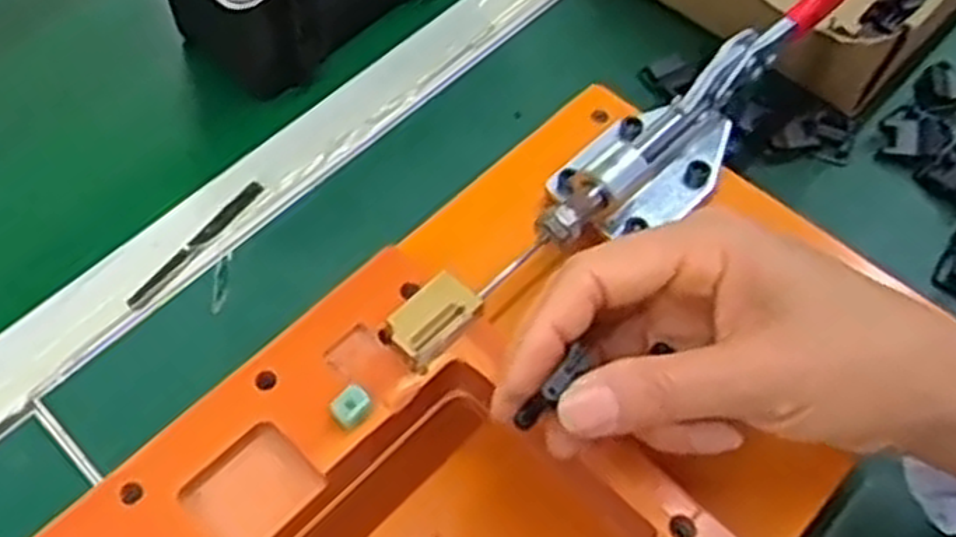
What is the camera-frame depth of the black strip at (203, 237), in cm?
50.3
